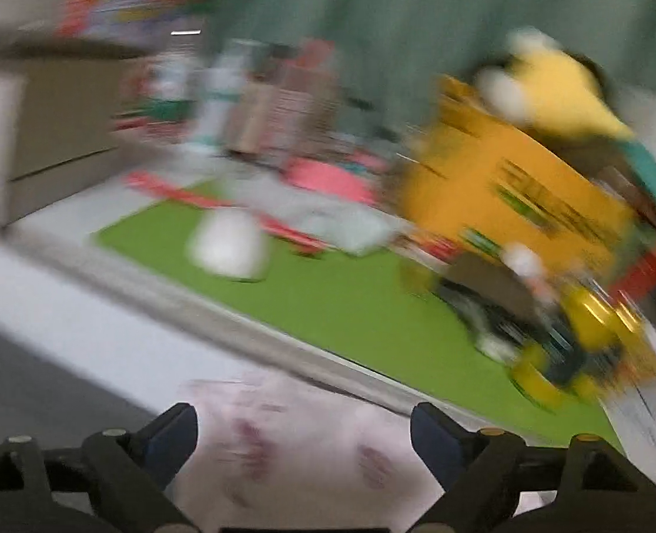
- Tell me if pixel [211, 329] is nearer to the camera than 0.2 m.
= no
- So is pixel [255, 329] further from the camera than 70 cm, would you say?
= no
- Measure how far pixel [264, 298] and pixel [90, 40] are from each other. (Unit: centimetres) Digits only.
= 28
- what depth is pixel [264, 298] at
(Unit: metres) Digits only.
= 0.33
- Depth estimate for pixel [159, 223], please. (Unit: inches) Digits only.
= 14
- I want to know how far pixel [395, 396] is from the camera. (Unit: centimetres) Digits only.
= 29
